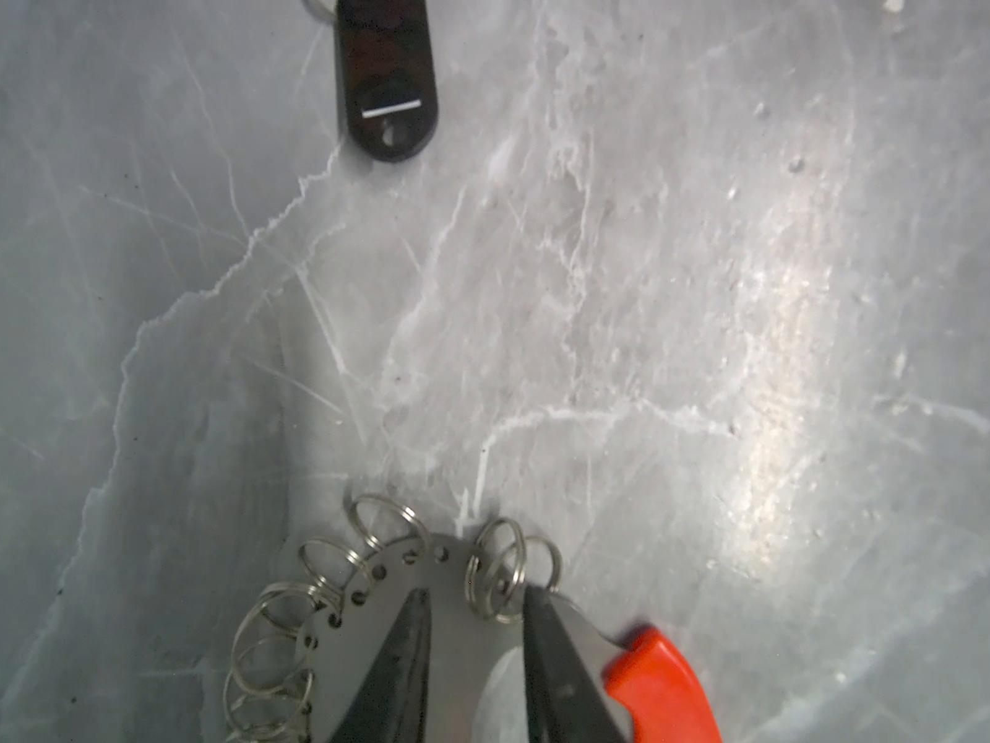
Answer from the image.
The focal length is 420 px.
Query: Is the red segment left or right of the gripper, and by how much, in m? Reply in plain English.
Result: Roughly 0.046 metres right for the red segment.
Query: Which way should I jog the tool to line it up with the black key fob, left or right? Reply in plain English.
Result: My answer: left.
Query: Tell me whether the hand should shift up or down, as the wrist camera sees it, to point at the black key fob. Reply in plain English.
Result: Direction: up.
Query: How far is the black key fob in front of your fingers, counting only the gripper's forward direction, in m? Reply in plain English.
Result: Roughly 0.059 metres.
